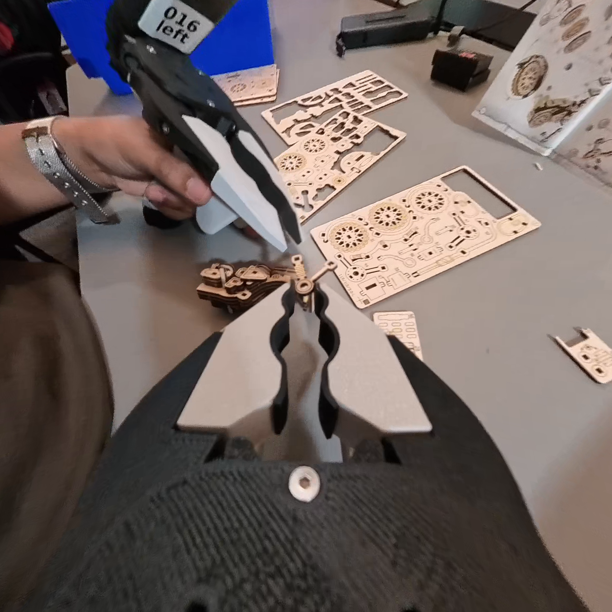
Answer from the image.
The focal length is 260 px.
Operator: what is distance of point 115,107 to the camera
Report lengths in metres.
Robot: 0.399 meters.
Operator: Tell me if point 481,554 is beyond 0.03 meters from the camera.
Robot: Yes.
Operator: Of the two, point 459,254 and point 17,477, which is closest to the camera?
Robot: Point 17,477.
Operator: Quick one: point 52,518 nearer the lens than point 465,593?
Robot: No.
Operator: is point 98,122 further away than 0.35 meters from cam
Robot: No.
Operator: How far is point 481,554 located from point 52,518 (metres)?
Robot: 0.209 meters.
